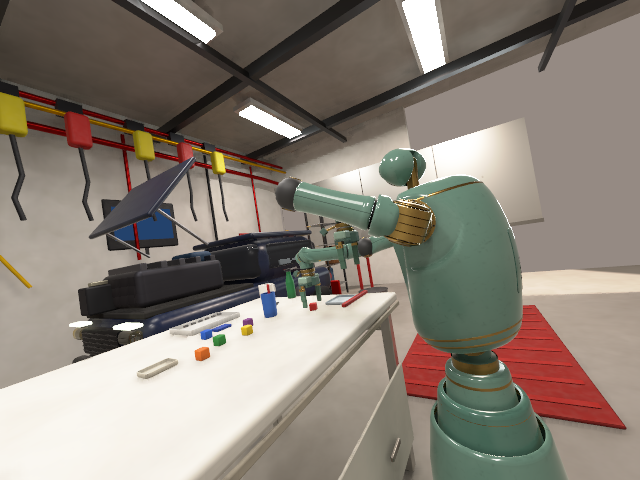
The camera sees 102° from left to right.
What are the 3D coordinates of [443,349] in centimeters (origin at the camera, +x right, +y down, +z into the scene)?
(34.8, 30.9, 72.7)

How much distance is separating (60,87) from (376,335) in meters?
5.58

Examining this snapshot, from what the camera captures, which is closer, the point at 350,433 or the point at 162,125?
the point at 350,433

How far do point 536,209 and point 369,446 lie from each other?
18.359 ft

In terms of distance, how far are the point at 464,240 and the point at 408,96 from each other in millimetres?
5945

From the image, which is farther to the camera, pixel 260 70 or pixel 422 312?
pixel 260 70

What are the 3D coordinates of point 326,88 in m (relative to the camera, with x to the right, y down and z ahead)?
(0.120, -2.793, 4.758)

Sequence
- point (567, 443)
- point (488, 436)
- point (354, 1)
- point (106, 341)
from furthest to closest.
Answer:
point (354, 1), point (106, 341), point (567, 443), point (488, 436)

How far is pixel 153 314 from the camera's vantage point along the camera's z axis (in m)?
2.10

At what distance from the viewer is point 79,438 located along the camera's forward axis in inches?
18.91

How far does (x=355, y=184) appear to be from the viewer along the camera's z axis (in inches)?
255.42

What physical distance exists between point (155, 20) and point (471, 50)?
15.290ft

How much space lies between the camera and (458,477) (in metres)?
0.70

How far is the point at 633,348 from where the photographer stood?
1.96 meters

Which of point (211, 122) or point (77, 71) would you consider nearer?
point (77, 71)

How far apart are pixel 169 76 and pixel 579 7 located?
5.80m

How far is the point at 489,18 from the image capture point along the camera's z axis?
12.198 feet

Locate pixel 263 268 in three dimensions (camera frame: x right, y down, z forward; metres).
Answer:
(-0.701, 0.354, 3.202)

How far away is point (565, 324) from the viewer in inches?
100.00

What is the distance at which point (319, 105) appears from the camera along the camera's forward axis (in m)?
5.29

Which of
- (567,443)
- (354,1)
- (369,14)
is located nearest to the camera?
(567,443)

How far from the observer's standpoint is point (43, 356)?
11.062 feet

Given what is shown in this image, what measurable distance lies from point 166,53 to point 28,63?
1.67 meters
